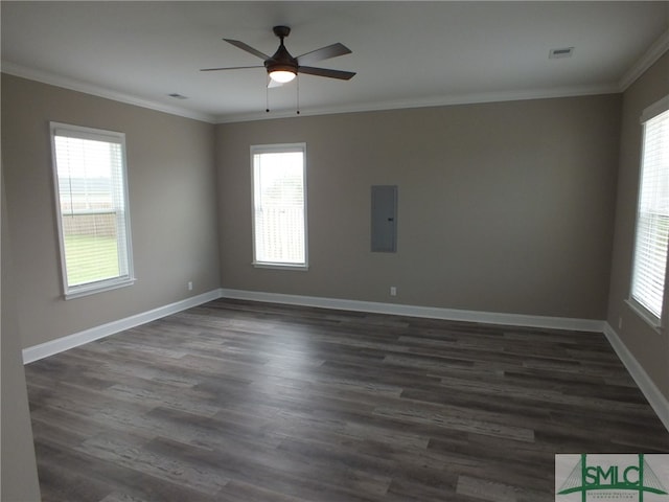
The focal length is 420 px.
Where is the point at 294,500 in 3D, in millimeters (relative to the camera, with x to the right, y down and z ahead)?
(-213, 1320, 2223)

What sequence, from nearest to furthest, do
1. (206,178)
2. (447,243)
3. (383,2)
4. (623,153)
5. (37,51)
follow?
(383,2) → (37,51) → (623,153) → (447,243) → (206,178)

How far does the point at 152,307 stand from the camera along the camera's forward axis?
217 inches

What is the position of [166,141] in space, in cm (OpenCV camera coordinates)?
(-222, -145, 556)

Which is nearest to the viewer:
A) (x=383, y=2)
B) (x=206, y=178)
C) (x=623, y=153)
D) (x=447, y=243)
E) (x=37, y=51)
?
(x=383, y=2)

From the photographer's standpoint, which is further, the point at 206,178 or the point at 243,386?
the point at 206,178

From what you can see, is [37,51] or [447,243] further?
[447,243]

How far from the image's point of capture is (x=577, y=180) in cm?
478

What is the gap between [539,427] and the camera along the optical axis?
2893 millimetres

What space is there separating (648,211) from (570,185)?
1.29 m

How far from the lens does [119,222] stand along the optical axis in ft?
16.4

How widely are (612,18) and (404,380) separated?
3095 mm

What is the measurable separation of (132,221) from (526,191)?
15.6 ft

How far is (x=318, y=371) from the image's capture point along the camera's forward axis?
3.85m

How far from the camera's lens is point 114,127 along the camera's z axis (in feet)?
15.9

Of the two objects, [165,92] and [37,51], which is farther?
[165,92]

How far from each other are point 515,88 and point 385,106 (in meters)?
1.54

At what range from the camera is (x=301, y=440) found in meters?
2.77

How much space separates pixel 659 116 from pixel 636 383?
2202mm

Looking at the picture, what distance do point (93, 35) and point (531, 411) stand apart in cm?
428

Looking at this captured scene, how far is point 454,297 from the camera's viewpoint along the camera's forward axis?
5.42m

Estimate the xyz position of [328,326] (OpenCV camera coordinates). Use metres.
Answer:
(-0.07, 0.93, 5.17)

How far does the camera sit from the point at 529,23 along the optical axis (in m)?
2.94
